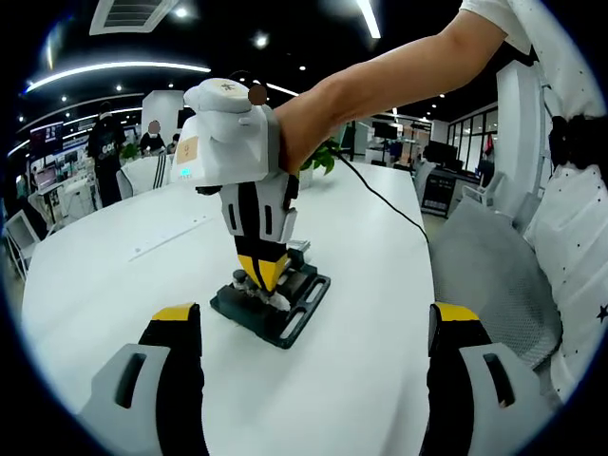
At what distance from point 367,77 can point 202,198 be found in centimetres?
73.9

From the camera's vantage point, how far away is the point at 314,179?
3.496 ft

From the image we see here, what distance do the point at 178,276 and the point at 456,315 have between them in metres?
0.392

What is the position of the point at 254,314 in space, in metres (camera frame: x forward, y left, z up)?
(0.206, 0.065, -0.108)

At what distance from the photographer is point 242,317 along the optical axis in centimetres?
21.8

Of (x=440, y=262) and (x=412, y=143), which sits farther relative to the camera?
(x=412, y=143)

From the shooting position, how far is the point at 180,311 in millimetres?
82

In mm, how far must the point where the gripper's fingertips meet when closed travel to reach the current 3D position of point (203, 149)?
122

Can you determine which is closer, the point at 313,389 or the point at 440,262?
the point at 313,389

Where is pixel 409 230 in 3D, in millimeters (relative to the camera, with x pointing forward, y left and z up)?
(535, -286, -28)

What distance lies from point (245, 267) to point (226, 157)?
13.7 centimetres

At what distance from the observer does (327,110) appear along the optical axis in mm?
150

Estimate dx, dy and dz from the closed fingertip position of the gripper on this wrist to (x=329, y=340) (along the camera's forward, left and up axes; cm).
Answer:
(10.6, -1.9, -9.3)

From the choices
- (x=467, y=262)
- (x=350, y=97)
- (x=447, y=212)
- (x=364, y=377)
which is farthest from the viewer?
(x=447, y=212)

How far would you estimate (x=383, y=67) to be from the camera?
13.1cm

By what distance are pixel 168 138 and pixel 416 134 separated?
24.524ft

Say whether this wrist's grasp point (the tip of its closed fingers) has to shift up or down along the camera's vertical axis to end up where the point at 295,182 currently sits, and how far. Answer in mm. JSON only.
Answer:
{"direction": "up", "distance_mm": 93}

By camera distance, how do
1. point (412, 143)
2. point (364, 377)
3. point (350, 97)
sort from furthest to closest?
point (412, 143) > point (364, 377) > point (350, 97)

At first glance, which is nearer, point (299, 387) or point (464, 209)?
point (299, 387)

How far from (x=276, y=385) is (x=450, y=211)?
10.424 feet

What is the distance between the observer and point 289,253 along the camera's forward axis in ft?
1.083

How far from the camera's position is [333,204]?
0.695 m

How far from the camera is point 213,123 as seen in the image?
9.4 centimetres

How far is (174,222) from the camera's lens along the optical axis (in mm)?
496

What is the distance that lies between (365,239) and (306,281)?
23.0cm

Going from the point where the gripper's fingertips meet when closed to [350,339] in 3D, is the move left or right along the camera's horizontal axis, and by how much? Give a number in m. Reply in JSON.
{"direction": "right", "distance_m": 0.046}

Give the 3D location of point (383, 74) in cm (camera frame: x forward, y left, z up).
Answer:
(13.3, -6.3, 12.7)
